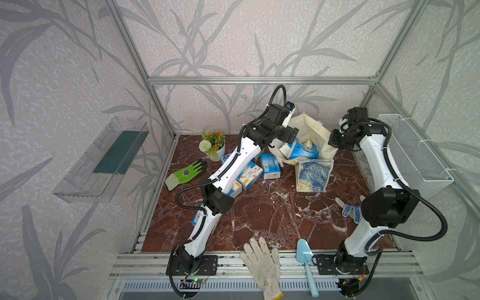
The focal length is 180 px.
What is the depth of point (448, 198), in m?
0.64
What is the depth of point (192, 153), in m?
1.13
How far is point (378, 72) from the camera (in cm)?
93.4
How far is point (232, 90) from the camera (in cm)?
102.9
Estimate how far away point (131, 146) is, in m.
0.68
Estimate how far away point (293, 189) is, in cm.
97.6
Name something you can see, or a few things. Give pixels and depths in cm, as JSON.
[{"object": "white cotton glove", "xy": [266, 270], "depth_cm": 72.2}, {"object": "teal plastic trowel", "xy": [304, 255], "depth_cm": 77.4}, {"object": "blue white upright tissue pack", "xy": [270, 165], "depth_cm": 97.8}, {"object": "white ribbed flower pot", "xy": [215, 156], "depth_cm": 96.7}, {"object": "green black work glove", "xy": [198, 169], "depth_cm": 103.2}, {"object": "artificial green flower plant", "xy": [211, 142], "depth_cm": 98.9}]
